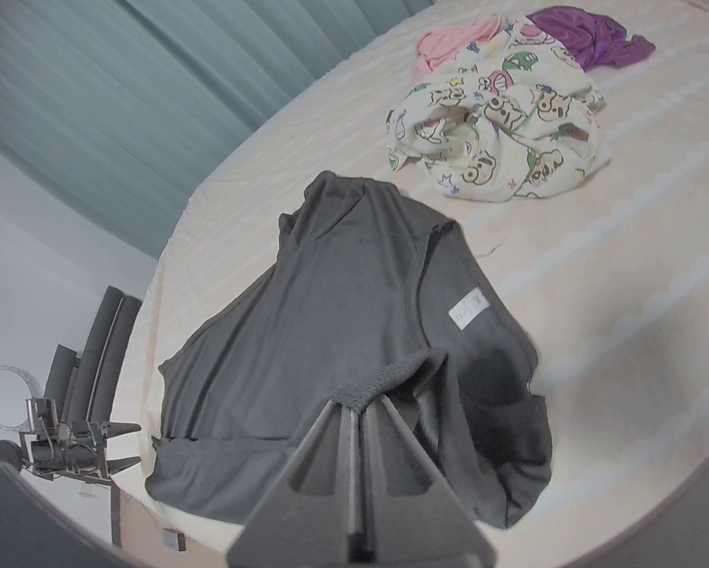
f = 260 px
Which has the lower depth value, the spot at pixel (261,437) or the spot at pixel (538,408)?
The spot at pixel (538,408).
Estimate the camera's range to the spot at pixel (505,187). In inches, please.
8.2 inches.
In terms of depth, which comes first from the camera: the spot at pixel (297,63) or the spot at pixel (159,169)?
The spot at pixel (297,63).
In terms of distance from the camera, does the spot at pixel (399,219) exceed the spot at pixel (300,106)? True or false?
False.
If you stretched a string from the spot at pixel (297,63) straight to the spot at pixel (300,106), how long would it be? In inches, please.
22.0 inches.
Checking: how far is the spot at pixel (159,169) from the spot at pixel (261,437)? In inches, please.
79.2 inches.
